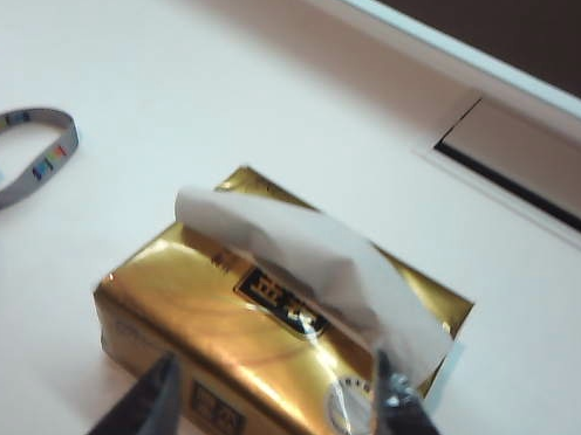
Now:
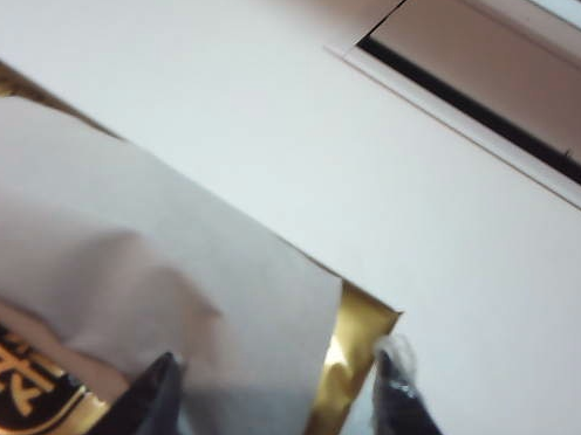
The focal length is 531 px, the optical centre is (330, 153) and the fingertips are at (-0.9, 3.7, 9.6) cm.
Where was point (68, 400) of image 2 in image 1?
[323, 325]
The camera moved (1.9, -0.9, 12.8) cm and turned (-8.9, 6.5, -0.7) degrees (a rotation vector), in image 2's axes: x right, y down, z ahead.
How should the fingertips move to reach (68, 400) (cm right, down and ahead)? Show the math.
Match in image 1: (323, 325)
Lens distortion: small
With the camera's turn undone = (323, 325) rotated by (8.9, -6.5, 0.7) degrees = (262, 238)
Parallax in x = 262 - 68 = 194 px
Pixels from centre = 262 - 330 = -68 px
Depth = (focal length * move right - pixels from centre * move ahead) / parallax = (531 * 1.9 - (-68) * 12.8) / 194 = (1008.9 - (-870.4)) / 194 = 1879.3 / 194 = 9.7 cm
Right of the camera = (x - centre x) * depth / focal length = (68 - 330) * 9.7 / 531 = -4.8 cm
Down from the camera = (y - centre y) * depth / focal length = (400 - 153) * 9.7 / 531 = 4.5 cm
From the fingertips = (right, down, depth) - fingertips = (-4.8, 4.5, 9.7) - (-0.9, 3.7, 9.6) = (-3.9, 0.8, 0.1) cm
Between the fingers? maybe
